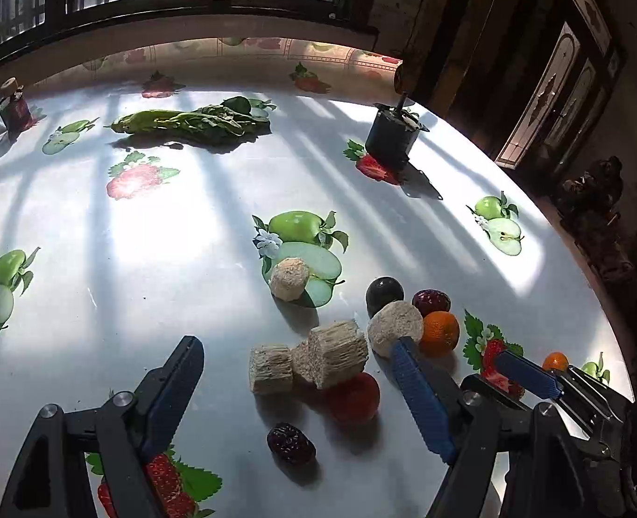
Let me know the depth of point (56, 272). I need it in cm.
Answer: 14.8 cm
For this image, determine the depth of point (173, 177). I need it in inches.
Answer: 9.3 in
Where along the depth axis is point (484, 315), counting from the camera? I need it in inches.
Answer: 8.8 in
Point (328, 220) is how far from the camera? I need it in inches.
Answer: 9.7 in
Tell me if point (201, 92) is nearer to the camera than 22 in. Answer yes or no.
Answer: yes
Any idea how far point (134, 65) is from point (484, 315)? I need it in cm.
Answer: 62.0 cm
